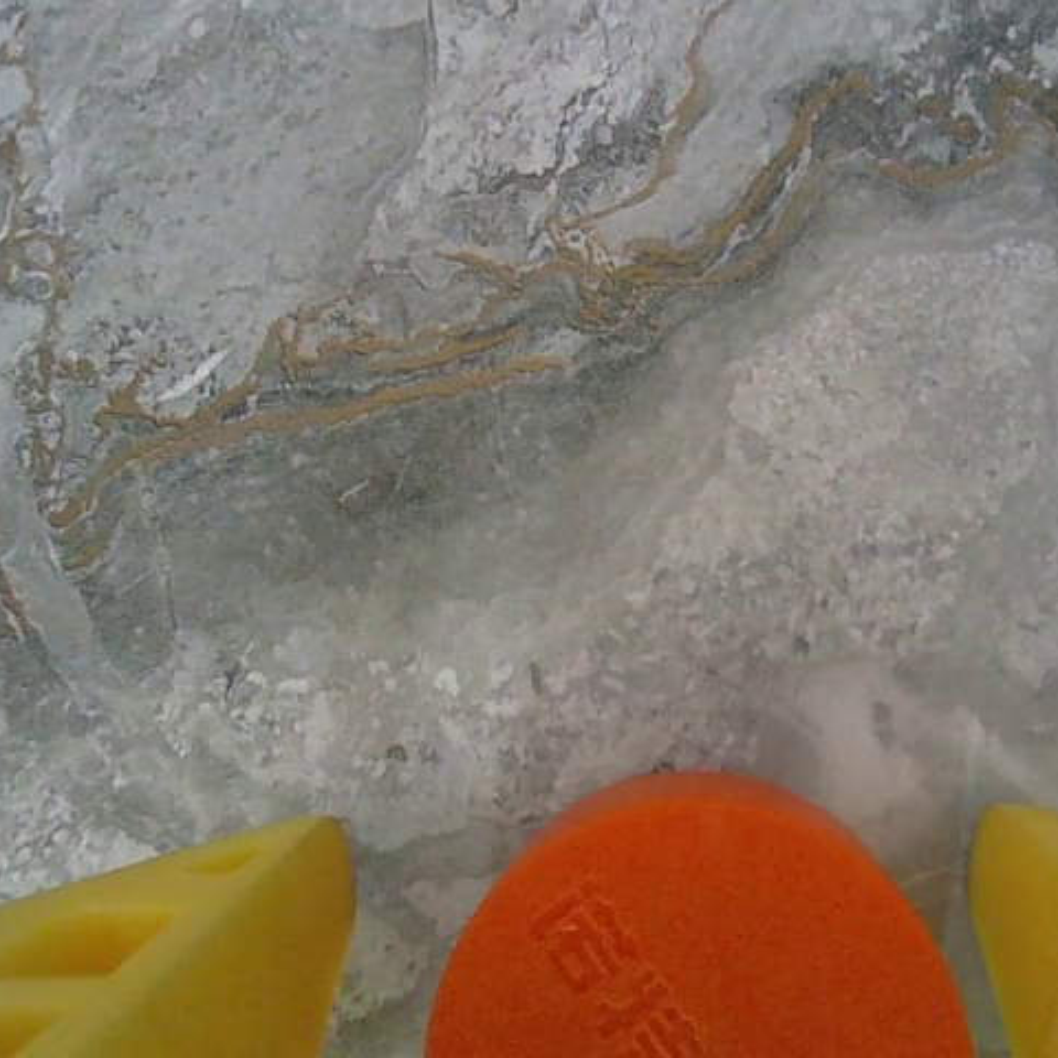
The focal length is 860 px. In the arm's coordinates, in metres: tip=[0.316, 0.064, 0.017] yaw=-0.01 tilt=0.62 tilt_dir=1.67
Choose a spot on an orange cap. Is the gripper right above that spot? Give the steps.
Orange cap: pixel (699, 926)
Where the gripper would land: (663, 855)
Offset right in the image ≈ 0.004 m
Offset up in the image ≈ -0.003 m
Image right, in the arm's axes = (cos(yaw), sin(yaw)) = (cos(-0.01), sin(-0.01)) = (1.000, -0.010)
Image up, in the arm's axes = (-sin(yaw), cos(yaw)) = (0.010, 1.000)
Move = offset right * image right + offset up * image up = 0.004 * (1.000, -0.010) + (-0.003) * (0.010, 1.000) = (0.004, -0.003) m
Goal = tip + move = (0.316, 0.064) + (0.004, -0.003) = (0.320, 0.061) m
Length of the move = sqrt(0.004^2 + (-0.003)^2) = 0.005 m
Lined up (within 0.02 m)? 0.005 < 0.02, so yes
